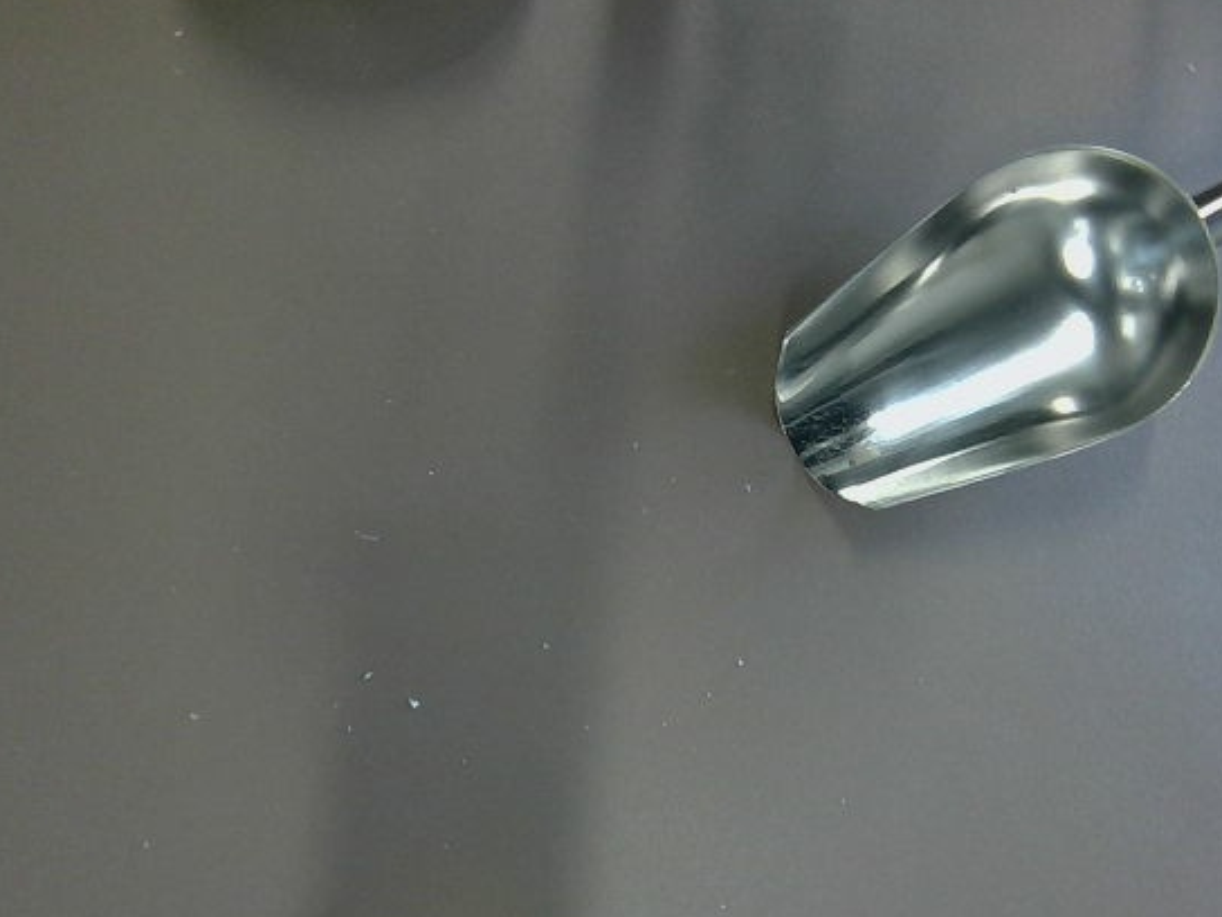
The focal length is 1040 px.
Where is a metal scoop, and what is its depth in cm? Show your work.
Position in the image: (1002, 327)
Endpoints: (1049, 152), (1166, 403)
Span in pixels = sqrt((1166 - 1049)**2 + (403 - 152)**2) = 277 px
Real span ~ 9.2 cm
Depth = focal length * real span / span in pixels = 1040 * 9.2 / 277 = 34.5 cm
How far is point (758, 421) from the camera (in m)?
0.380
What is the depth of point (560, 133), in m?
0.383
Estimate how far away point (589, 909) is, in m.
0.374
